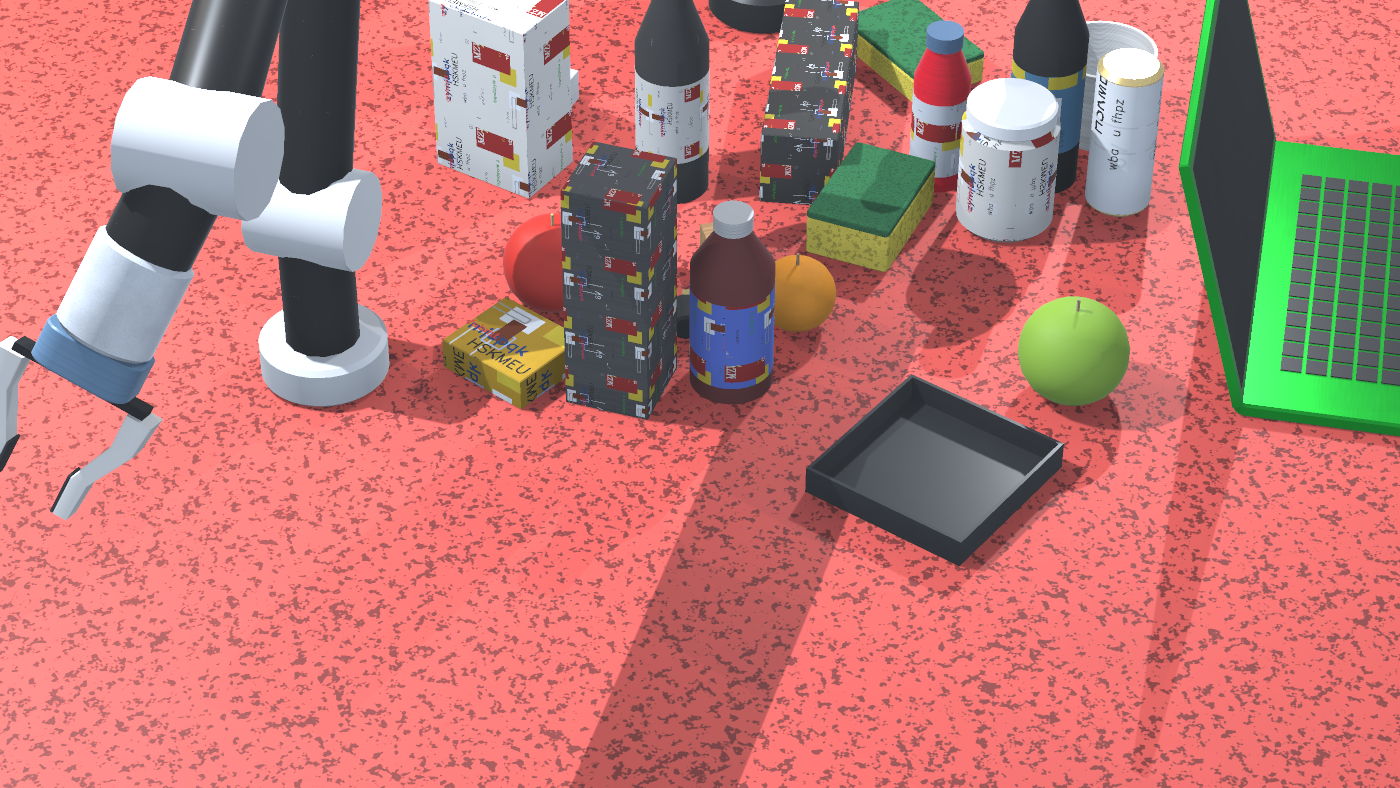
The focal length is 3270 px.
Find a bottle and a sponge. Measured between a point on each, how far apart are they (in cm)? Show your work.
Bottle: pixel (732, 310), depth ≈ 242.2 cm
Sponge: pixel (870, 206), depth ≈ 260.8 cm
Offset across the image ≈ 14.2 cm
Depth offset = 260.8 − 242.2 = 18.6 cm
Straight-line distance = √(offset across the image² + depth offset²) = √(14.2² + 18.6²) = 23.4 cm
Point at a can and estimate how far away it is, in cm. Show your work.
Position in the image: (1124, 132)
Edge pixels: (1114, 216), (1133, 48)
Apparent size = √((1133 − 1114)² + (216 − 48)²) = 169 px
Actual size ≈ 14.0 cm
Distance = focal length × actual size / apparent size = 3270 × 14.0 / 169 = 270.9 cm
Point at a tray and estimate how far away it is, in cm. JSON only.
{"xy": [934, 469], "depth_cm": 241.6}
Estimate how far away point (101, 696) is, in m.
2.23
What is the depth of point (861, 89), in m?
2.81
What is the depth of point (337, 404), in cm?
247.1
